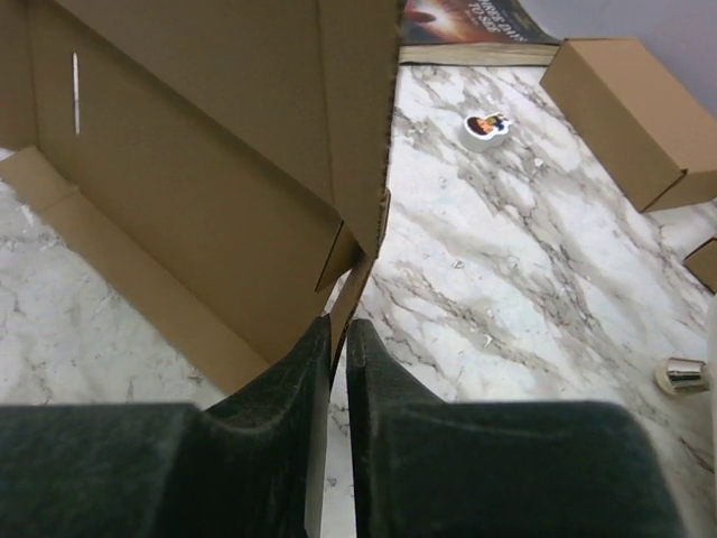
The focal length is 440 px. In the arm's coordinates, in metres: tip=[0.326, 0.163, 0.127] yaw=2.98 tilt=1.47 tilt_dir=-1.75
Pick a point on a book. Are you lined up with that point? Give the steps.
Book: at (446, 33)
Going straight down, the gripper lands at: (305, 418)
Error right in the image ~ 0.121 m
Error up in the image ~ 0.393 m
Image right, in the arm's axes = (cos(yaw), sin(yaw)) = (cos(2.98), sin(2.98)) = (-0.987, 0.161)
Image up, in the arm's axes = (-sin(yaw), cos(yaw)) = (-0.161, -0.987)
Move = error right * image right + error up * image up = 0.121 * (-0.987, 0.161) + 0.393 * (-0.161, -0.987) = (-0.183, -0.368) m
New position = tip + move = (0.326, 0.163) + (-0.183, -0.368) = (0.143, -0.205) m
Distance to move = sqrt((-0.183)**2 + (-0.368)**2) = 0.411 m
Lined up (within 0.02 m)? 0.411 >= 0.02, so no
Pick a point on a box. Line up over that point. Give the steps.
Box: at (643, 126)
Going straight down, the gripper lands at: (305, 418)
Error right in the image ~ 0.265 m
Error up in the image ~ 0.236 m
Image right, in the arm's axes = (cos(yaw), sin(yaw)) = (cos(2.98), sin(2.98)) = (-0.987, 0.161)
Image up, in the arm's axes = (-sin(yaw), cos(yaw)) = (-0.161, -0.987)
Move = error right * image right + error up * image up = 0.265 * (-0.987, 0.161) + 0.236 * (-0.161, -0.987) = (-0.300, -0.190) m
New position = tip + move = (0.326, 0.163) + (-0.300, -0.190) = (0.026, -0.027) m
Distance to move = sqrt((-0.300)**2 + (-0.190)**2) = 0.355 m
Already lined up (within 0.02 m)? 0.355 >= 0.02, so no
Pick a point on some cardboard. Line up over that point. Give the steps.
Cardboard: at (700, 262)
Going straight down, the gripper lands at: (305, 418)
Error right in the image ~ 0.306 m
Error up in the image ~ 0.128 m
Image right, in the arm's axes = (cos(yaw), sin(yaw)) = (cos(2.98), sin(2.98)) = (-0.987, 0.161)
Image up, in the arm's axes = (-sin(yaw), cos(yaw)) = (-0.161, -0.987)
Move = error right * image right + error up * image up = 0.306 * (-0.987, 0.161) + 0.128 * (-0.161, -0.987) = (-0.323, -0.077) m
New position = tip + move = (0.326, 0.163) + (-0.323, -0.077) = (0.003, 0.086) m
Distance to move = sqrt((-0.323)**2 + (-0.077)**2) = 0.332 m
Already lined up (within 0.02 m)? 0.332 >= 0.02, so no
